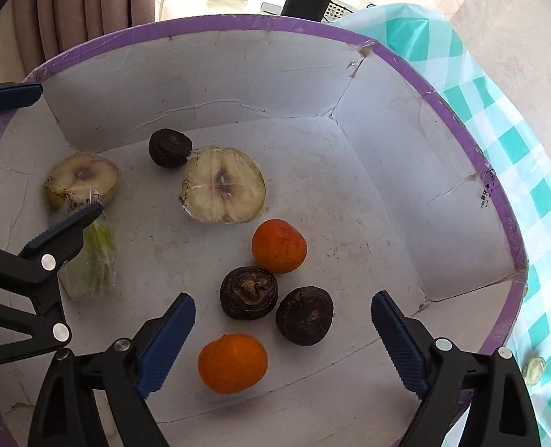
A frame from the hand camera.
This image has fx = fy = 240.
How far is the surface at (253, 129) from me, looking through this camera in centimetres? -> about 23.4 cm
How far away does the surface at (209, 249) sit from the point where this was shot in centimetres? -> about 17.6 cm
How far does the surface at (458, 196) lie from the point of view of this shot in centimetres? -> about 15.8 cm
Calculate the distance from the surface at (122, 202) to the surface at (458, 196). Answer in centimetres. -> about 28.3 cm
what's the real distance the surface at (307, 125) to the surface at (209, 249)
Answer in centimetres. -> about 17.3 cm
From where the camera stands, is the surface at (307, 125) or the surface at (122, 202) closer? -> the surface at (122, 202)
